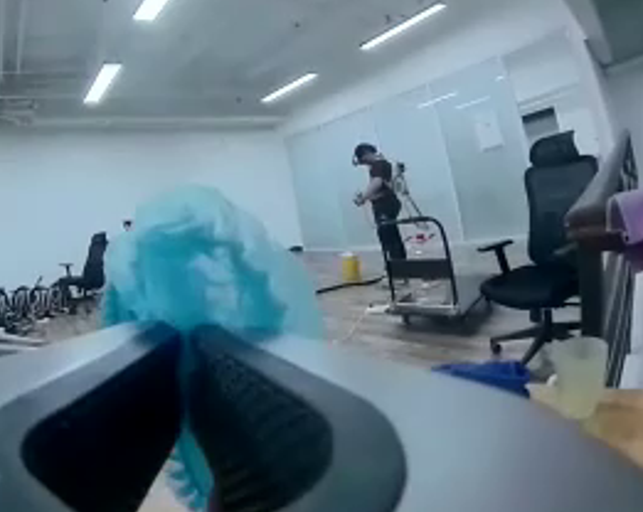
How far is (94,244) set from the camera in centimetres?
466.2

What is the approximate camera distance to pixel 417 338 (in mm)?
2787

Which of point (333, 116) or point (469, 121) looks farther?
point (333, 116)

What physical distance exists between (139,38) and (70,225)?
290.3 cm

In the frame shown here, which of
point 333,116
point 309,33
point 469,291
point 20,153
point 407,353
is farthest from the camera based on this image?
point 333,116

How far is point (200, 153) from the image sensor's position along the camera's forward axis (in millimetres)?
5939

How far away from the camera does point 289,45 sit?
5.240m

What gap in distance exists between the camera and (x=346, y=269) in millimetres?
4711

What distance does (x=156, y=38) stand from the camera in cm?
386.6

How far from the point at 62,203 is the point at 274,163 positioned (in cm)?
386.9

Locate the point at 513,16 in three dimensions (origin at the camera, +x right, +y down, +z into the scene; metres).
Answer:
(2.617, -2.718, 4.098)

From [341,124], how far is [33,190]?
4975 mm

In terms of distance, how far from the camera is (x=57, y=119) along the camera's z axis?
3960 mm

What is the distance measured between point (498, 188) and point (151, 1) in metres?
4.615

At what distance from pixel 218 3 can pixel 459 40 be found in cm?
326.5

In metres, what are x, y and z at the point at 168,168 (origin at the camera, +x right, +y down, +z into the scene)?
(-2.423, -1.354, 5.568)

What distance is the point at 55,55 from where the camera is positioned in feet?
11.215

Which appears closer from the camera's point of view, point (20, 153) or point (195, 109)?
point (20, 153)

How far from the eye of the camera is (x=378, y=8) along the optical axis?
4728 millimetres

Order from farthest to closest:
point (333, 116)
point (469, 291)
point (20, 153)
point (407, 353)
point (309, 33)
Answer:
point (333, 116)
point (309, 33)
point (20, 153)
point (469, 291)
point (407, 353)

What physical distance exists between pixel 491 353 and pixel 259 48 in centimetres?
491.6

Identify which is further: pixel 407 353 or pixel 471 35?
pixel 471 35

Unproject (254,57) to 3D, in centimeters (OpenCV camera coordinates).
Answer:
(-91.4, -309.8, 529.3)
